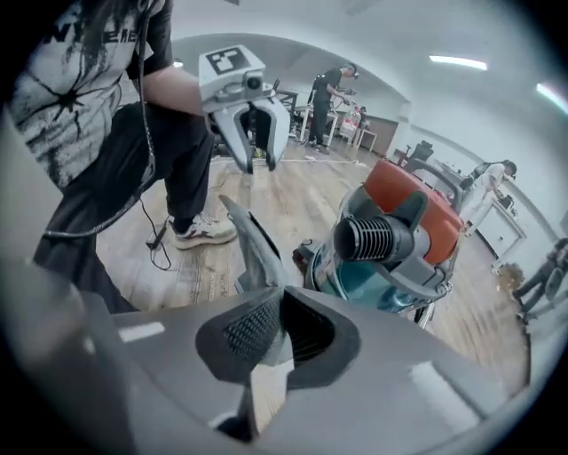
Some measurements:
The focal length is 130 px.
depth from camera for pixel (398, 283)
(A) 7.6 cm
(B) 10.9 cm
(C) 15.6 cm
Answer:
C
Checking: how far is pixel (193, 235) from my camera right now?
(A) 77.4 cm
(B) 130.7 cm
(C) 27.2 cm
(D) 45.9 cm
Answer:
D
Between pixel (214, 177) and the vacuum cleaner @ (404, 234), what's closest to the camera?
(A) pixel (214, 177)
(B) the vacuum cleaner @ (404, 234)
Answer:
B
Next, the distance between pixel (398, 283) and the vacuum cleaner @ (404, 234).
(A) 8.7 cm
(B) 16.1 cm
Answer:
A
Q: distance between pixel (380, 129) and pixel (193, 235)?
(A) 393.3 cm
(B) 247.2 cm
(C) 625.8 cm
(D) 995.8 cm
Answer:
C
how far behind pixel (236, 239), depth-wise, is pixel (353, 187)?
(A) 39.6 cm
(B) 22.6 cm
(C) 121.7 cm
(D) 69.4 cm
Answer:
D
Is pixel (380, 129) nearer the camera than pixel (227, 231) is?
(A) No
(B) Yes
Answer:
A
